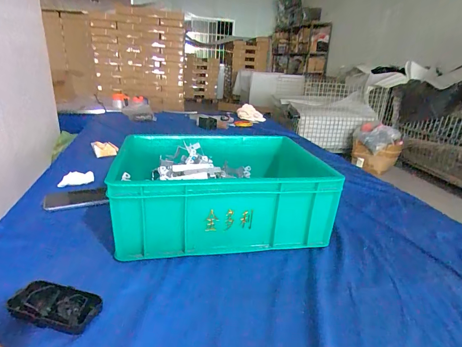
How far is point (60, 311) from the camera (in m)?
0.37
